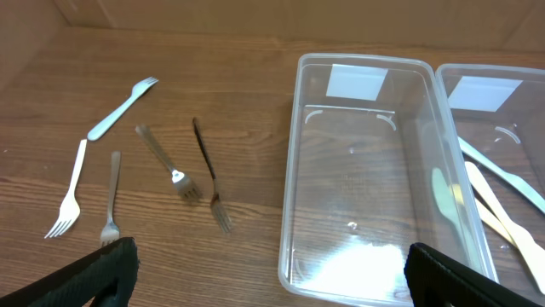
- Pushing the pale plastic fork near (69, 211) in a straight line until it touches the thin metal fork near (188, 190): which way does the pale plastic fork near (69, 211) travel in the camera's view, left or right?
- right
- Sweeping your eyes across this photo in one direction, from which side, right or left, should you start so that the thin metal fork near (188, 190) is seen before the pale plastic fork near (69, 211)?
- right
